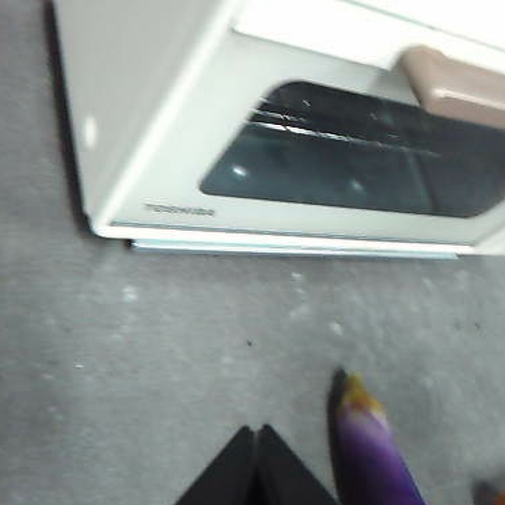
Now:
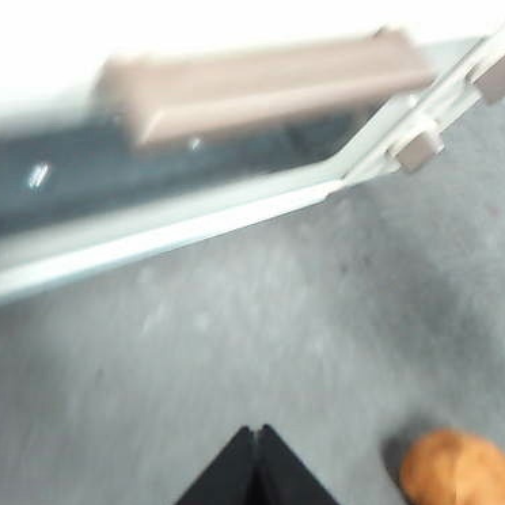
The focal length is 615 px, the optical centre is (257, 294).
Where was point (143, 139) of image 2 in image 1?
[427, 103]
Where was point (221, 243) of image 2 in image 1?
[359, 272]
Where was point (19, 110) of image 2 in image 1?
[333, 68]
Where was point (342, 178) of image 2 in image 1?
[472, 245]
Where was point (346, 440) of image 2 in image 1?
[444, 471]
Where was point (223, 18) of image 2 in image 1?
[497, 38]
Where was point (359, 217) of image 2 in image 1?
[474, 288]
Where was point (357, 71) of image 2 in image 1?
out of view
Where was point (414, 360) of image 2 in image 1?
out of view
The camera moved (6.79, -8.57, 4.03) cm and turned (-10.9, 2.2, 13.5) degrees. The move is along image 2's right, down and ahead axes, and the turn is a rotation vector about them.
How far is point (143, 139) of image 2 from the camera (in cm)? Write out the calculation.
Match in image 1: (427, 103)
Lens distortion: small
Corrected for the turn = (427, 103) rotated by (10.9, -2.2, -13.5) degrees = (348, -68)
Parallax in y = -68 − 139 = -207 px
Pixels from centre = -68 − 294 = -362 px
Depth = (focal length × move down − pixels from centre × move ahead) / parallax = (615 × (-8.57) − (-362) × 4.03) / (-207) = (-5270.55 − (-1458.86)) / (-207) = -3811.69 / (-207) = 18.4 cm
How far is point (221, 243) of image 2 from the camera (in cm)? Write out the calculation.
Match in image 1: (359, 272)
Lens distortion: small
Corrected for the turn = (359, 272) rotated by (10.9, -2.2, -13.5) degrees = (316, 133)
Parallax in y = 133 − 243 = -110 px
Pixels from centre = 133 − 294 = -161 px
Depth = (focal length × move down − pixels from centre × move ahead) / parallax = (615 × (-8.57) − (-161) × 4.03) / (-110) = (-5270.55 − (-648.83)) / (-110) = -4621.72 / (-110) = 42.0 cm
